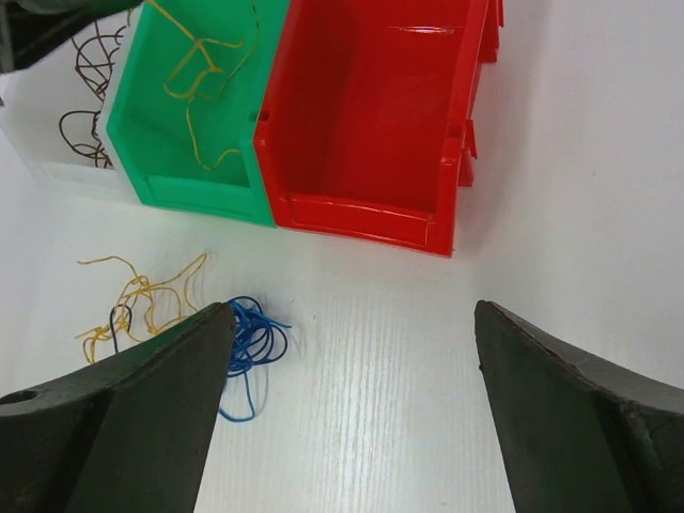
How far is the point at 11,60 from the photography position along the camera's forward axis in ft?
0.729

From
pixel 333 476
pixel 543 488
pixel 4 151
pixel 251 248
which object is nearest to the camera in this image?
pixel 543 488

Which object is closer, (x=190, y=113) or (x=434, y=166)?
(x=434, y=166)

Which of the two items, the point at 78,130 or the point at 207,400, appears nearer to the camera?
the point at 207,400

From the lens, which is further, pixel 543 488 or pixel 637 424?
pixel 543 488

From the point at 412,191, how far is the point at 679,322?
0.173 meters

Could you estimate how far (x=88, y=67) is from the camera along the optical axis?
41.1 cm

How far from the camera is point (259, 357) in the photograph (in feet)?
1.090

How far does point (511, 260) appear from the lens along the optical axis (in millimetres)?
284

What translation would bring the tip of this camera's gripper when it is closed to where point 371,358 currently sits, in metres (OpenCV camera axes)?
(0.017, 0.050, 0.156)

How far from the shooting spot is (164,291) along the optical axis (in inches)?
14.85

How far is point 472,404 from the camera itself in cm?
27.7

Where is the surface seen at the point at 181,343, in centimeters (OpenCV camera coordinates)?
(-3.7, 2.0, 10.7)

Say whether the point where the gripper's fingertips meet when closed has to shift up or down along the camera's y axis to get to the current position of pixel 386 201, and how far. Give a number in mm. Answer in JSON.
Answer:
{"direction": "up", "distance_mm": 55}

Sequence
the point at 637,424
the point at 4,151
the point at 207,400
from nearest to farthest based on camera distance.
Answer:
1. the point at 637,424
2. the point at 207,400
3. the point at 4,151

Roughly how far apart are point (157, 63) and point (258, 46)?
8.6 centimetres

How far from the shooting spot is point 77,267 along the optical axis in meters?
0.417

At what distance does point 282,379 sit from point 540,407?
251 mm

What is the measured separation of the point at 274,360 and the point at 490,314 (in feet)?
0.719

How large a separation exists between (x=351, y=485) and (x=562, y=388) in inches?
9.69

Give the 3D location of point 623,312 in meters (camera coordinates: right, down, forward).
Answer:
(0.160, 0.032, 0.256)

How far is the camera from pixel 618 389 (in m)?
0.076

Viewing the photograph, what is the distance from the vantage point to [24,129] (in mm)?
379

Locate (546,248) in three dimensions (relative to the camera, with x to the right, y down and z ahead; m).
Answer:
(0.125, -0.005, 0.277)

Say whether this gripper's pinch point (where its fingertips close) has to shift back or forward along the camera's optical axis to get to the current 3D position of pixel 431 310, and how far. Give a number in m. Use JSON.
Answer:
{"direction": "forward", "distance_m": 0.147}

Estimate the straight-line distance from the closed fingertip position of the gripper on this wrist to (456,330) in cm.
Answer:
15.8

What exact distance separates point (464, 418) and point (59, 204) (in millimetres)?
405
